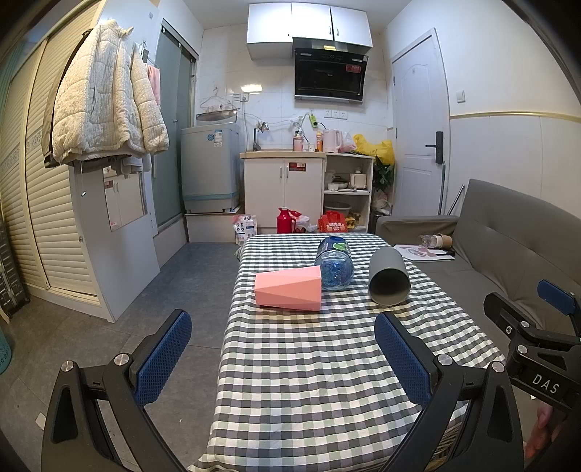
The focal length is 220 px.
Question: What is the distance between the grey cup near (388, 278) and the pink faceted cup near (288, 289), measured point to point, in m? Round it.
Answer: 0.20

Question: What is the distance between the checkered table near (308, 363) and the blue plastic bottle near (334, 265), measured point to point, in m? Round it.
Answer: 0.18

Question: What is the distance between the point at (380, 175) and the point at (300, 328), measured point to point, in m? Round it.
Answer: 2.08

